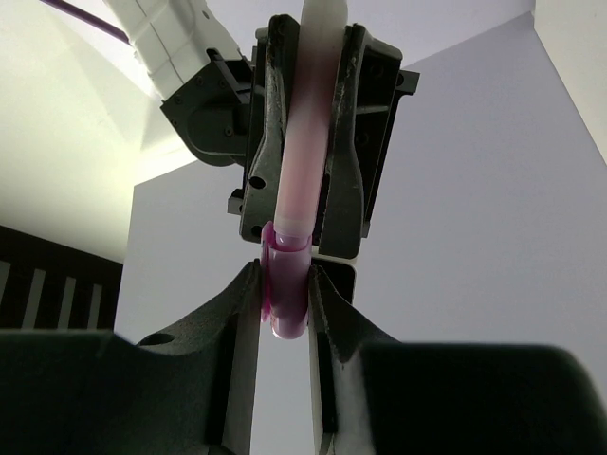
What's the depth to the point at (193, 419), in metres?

0.062 metres

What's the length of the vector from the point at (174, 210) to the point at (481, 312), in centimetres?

75.0 centimetres

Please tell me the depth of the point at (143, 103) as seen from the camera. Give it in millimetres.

873 millimetres

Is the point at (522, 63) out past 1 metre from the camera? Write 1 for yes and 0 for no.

0

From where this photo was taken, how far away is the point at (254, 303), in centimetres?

12.2 centimetres

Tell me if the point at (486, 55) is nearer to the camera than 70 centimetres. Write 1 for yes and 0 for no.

0

